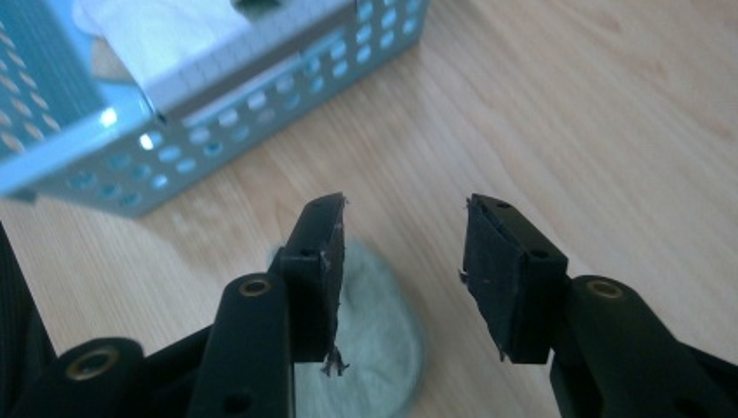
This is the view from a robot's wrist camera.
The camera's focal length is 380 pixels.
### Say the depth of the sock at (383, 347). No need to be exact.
about 18 centimetres

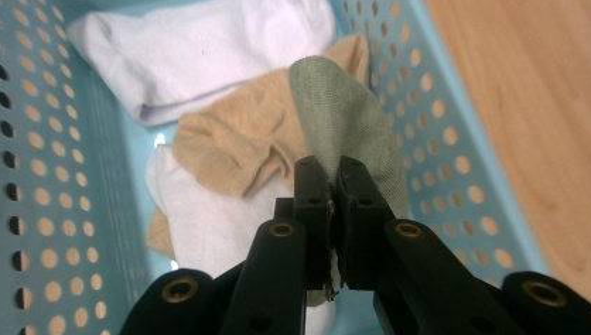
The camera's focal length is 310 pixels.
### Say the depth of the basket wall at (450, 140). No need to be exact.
about 15 centimetres

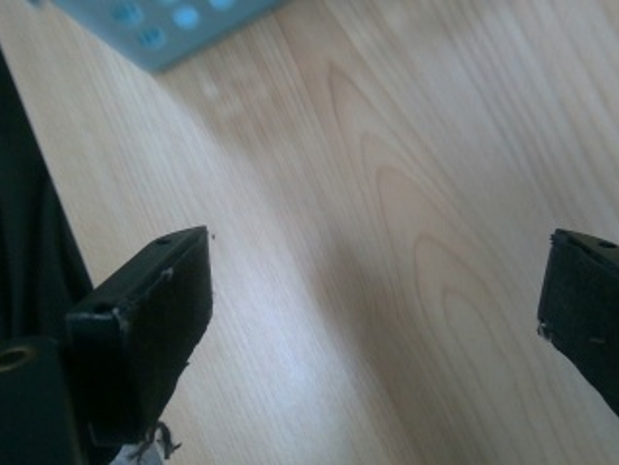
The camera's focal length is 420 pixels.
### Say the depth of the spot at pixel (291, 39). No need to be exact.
about 17 centimetres

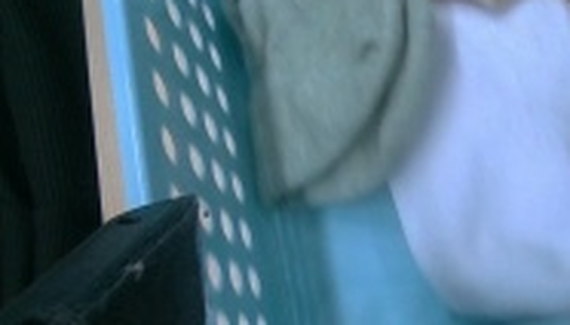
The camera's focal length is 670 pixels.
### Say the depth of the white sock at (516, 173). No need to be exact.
about 19 centimetres

